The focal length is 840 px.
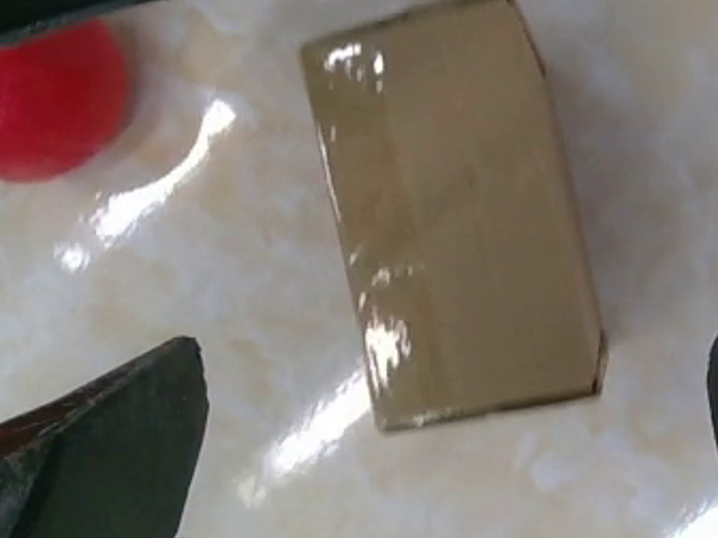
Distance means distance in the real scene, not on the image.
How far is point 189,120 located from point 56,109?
5.3 cm

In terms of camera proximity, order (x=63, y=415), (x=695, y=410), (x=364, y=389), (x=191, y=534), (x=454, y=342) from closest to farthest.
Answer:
(x=63, y=415), (x=454, y=342), (x=695, y=410), (x=364, y=389), (x=191, y=534)

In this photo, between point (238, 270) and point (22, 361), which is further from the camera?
point (22, 361)

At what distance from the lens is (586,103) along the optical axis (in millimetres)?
311

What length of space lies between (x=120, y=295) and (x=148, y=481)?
0.820 ft

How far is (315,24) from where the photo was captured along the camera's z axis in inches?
13.42

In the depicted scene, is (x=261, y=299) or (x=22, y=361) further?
(x=22, y=361)

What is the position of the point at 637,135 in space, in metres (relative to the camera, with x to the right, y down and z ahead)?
(0.106, -0.051, 0.306)

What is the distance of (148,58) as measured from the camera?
362 mm

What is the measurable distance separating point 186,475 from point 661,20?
9.74 inches

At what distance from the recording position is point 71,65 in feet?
1.060

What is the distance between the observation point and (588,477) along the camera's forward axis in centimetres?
31.4

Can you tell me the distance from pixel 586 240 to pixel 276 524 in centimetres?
17.0

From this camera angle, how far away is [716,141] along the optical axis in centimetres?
29.7

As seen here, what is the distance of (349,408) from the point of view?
1.118 feet

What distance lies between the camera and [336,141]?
233 millimetres

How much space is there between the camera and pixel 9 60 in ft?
1.007

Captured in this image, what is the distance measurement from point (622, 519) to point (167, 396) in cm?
23.1

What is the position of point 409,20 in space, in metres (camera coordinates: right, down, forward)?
(0.014, -0.068, 0.227)

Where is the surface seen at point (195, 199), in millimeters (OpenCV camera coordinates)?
(-66, -29, 357)

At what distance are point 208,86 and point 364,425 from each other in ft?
0.501

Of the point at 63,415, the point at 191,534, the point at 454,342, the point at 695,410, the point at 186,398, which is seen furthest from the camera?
the point at 191,534

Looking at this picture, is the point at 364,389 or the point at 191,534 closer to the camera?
the point at 364,389
